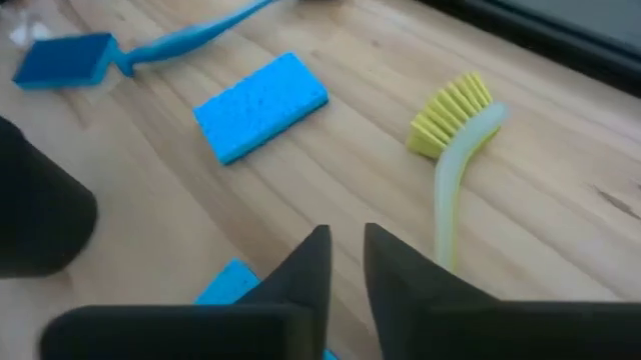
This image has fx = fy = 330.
move to the blue dish brush at column 65, row 61 in tool frame = 11 inches to the left, 2 inches up and 11 inches forward
move to the yellow-green dish brush at column 457, row 123 in tool frame = 3 inches to the right, 1 inch up and 5 inches forward
move to the blue rectangular sponge at column 270, row 100 in tool frame = 2 inches to the left, 1 inch up and 7 inches forward
